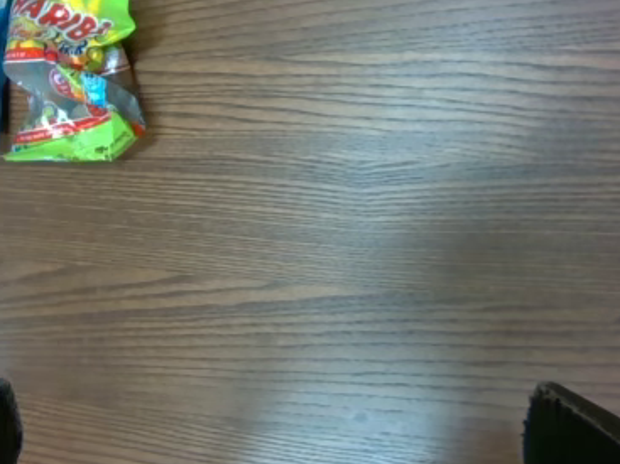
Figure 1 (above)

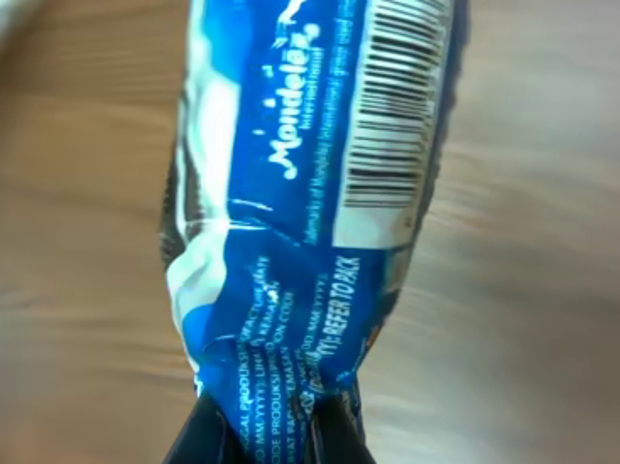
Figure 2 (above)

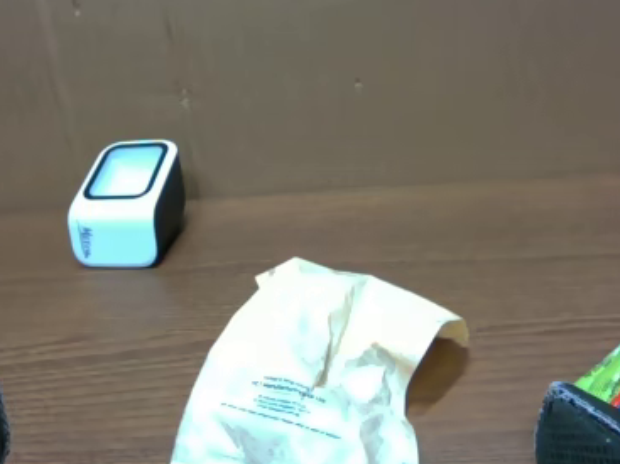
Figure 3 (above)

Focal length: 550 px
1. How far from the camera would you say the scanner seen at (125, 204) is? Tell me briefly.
It's 49.4 cm away.
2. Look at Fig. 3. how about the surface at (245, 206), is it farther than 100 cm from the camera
No.
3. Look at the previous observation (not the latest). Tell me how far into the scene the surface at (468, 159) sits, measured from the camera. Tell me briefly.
Depth: 32.9 cm.
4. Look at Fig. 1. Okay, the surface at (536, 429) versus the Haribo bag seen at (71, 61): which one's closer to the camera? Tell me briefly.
Closer: the surface at (536, 429)
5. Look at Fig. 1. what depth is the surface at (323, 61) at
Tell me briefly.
Close to 38.0 cm.
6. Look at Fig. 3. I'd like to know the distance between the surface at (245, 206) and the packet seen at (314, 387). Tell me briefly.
Looks like 34.5 cm.
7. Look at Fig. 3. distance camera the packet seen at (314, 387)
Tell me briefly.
Roughly 29.5 cm from the viewpoint.
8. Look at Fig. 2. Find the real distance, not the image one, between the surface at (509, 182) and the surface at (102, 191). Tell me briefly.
I get 29.8 cm.
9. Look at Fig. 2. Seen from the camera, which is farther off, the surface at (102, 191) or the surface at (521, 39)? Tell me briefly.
That's the surface at (102, 191).
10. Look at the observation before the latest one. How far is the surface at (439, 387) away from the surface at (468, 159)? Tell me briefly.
Best guess: 14.1 cm.
